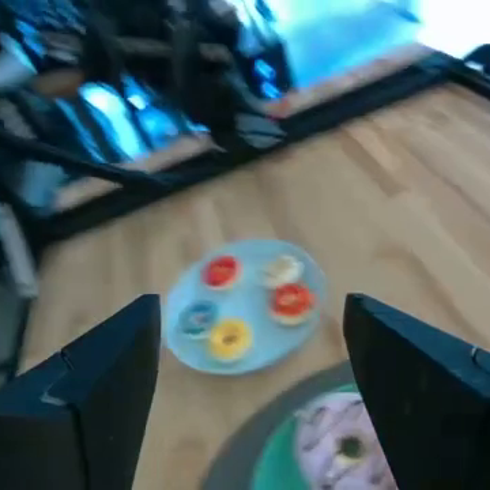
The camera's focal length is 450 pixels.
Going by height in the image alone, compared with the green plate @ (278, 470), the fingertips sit higher.
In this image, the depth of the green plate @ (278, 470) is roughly 350 millimetres.
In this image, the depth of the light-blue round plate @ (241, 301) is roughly 507 millimetres.
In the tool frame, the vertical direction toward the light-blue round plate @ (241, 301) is down.
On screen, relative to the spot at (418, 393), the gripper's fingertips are higher.
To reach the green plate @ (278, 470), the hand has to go right.
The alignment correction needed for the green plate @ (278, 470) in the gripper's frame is 34 millimetres right and 234 millimetres down.
